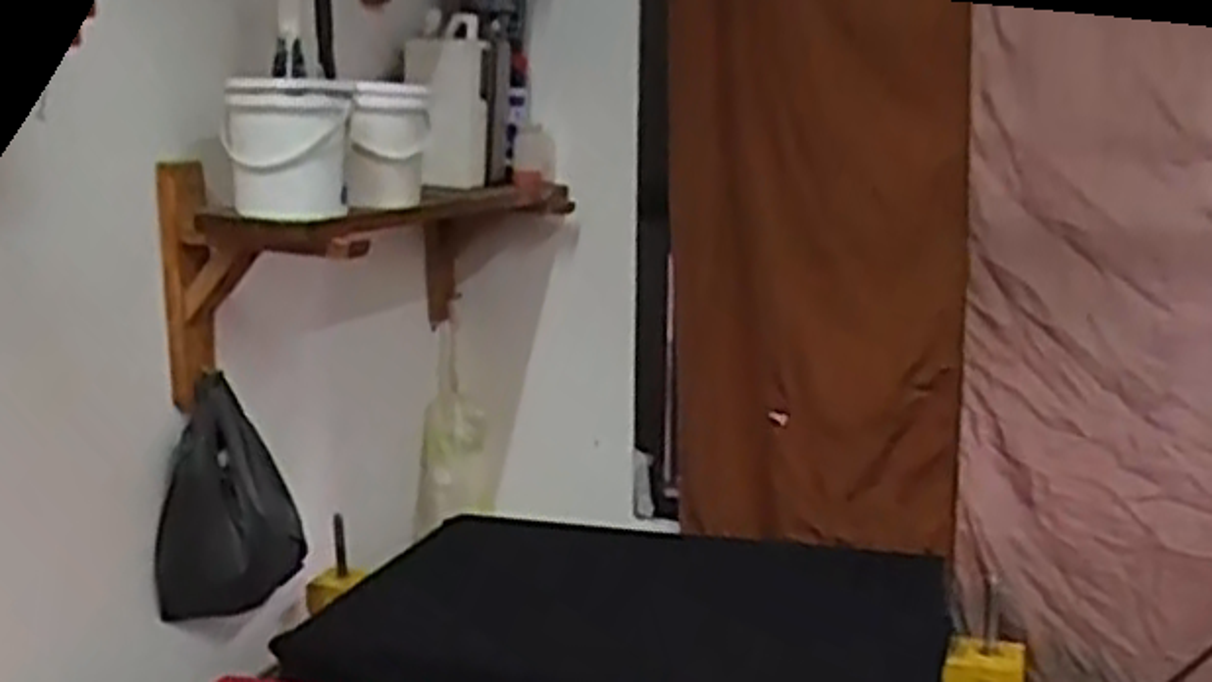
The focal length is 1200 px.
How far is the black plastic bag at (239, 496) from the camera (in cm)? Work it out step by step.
Edges: (216, 370), (214, 617)
Real size ≈ 25.9 cm
Apparent size = sqrt((216 - 214)^2 + (617 - 370)^2) = 247 px
Depth = focal length * real size / apparent size = 1200 * 25.9 / 247 = 125.8 cm
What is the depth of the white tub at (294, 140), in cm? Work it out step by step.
Edges: (286, 78), (286, 221)
Real size ≈ 13.3 cm
Apparent size = 221 - 78 = 143 px
Depth = focal length * real size / apparent size = 1200 * 13.3 / 143 = 111.6 cm
